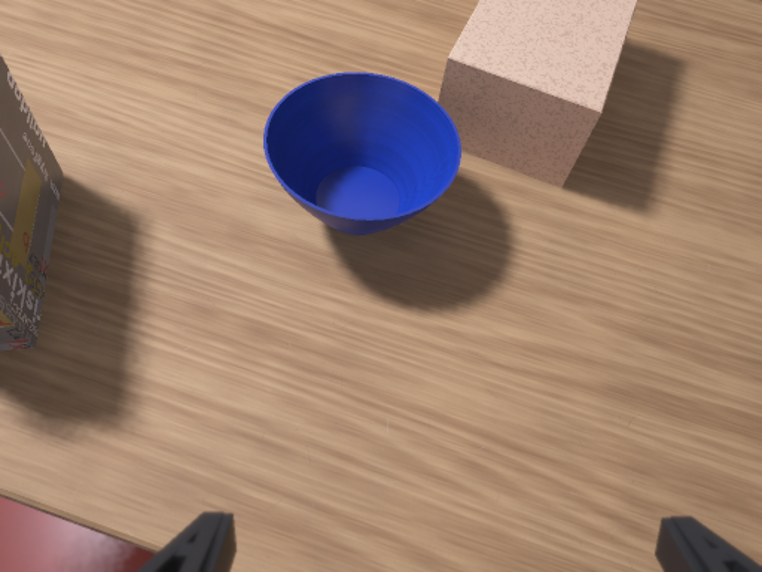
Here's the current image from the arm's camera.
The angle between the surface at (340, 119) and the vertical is 29 degrees.
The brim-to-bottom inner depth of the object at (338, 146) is 4.9 centimeters.
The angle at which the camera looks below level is 59 degrees.
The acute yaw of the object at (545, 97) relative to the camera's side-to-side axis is 67 degrees.
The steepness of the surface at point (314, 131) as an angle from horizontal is 61 degrees.
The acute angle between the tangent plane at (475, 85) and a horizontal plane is 90 degrees.
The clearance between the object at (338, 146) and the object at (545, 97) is 2.1 centimeters.
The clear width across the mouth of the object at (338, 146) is 10.1 centimeters.
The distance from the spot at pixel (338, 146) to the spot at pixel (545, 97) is 12.2 centimeters.
